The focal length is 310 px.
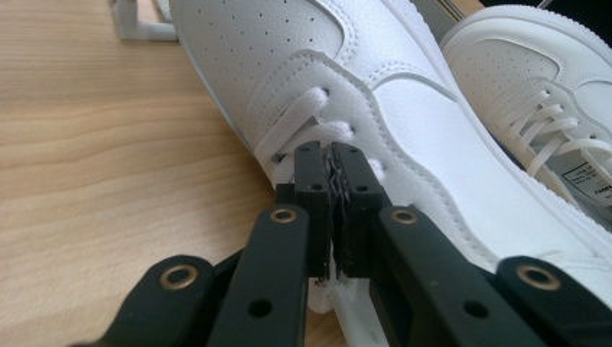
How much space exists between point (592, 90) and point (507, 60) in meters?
0.066

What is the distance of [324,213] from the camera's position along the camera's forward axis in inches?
3.33

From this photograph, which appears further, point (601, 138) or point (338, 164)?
point (601, 138)

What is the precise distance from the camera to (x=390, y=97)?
0.116 metres

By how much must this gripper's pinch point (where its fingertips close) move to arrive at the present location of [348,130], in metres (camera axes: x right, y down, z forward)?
(0.011, -0.011, 0.008)

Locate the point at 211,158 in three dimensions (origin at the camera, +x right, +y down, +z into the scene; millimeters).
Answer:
(-55, -9, 183)

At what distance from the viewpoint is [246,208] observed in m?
0.174

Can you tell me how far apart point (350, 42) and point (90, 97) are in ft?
0.489

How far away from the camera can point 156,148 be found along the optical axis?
0.174 meters

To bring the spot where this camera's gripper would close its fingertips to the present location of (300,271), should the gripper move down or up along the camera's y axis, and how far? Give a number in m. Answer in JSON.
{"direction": "down", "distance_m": 0.023}

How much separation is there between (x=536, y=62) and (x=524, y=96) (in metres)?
0.027

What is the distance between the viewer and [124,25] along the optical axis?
0.200 meters

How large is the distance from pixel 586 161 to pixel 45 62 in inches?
14.99

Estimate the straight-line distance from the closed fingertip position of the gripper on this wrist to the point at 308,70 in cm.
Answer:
3.6

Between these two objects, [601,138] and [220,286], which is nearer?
[220,286]

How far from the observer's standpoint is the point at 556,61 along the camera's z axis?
254mm

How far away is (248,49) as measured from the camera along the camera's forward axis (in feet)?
0.423

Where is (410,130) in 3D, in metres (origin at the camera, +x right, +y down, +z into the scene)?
(0.038, -0.016, 0.114)

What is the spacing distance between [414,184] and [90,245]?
13.8 cm

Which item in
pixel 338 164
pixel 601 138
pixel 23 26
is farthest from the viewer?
pixel 601 138

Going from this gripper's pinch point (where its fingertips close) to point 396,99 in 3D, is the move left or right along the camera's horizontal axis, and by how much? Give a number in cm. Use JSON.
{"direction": "right", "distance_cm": 2.9}

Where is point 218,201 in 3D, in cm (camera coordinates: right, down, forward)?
(-4.7, 1.5, 17.0)

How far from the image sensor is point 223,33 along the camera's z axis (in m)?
0.140

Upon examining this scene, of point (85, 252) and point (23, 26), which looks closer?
point (85, 252)

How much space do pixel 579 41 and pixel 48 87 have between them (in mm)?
381

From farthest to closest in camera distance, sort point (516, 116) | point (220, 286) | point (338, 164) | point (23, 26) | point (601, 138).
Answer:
point (516, 116), point (601, 138), point (23, 26), point (338, 164), point (220, 286)

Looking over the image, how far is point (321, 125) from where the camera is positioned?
119 mm
